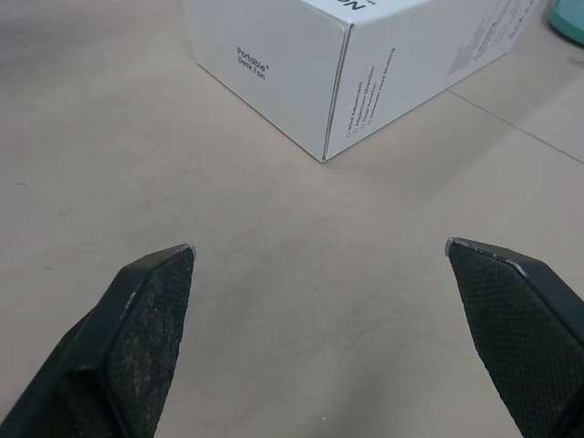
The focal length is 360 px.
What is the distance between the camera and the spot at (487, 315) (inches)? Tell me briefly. Estimated at 3.2 in.
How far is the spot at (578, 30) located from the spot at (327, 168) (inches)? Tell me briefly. About 12.3 in, straight-line.
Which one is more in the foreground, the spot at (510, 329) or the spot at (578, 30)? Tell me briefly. The spot at (510, 329).
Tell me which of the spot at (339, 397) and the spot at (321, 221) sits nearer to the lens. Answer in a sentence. The spot at (339, 397) is nearer the lens.
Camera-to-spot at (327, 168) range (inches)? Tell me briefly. 8.7 in, roughly.
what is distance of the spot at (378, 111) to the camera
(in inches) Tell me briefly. Estimated at 9.1 in.
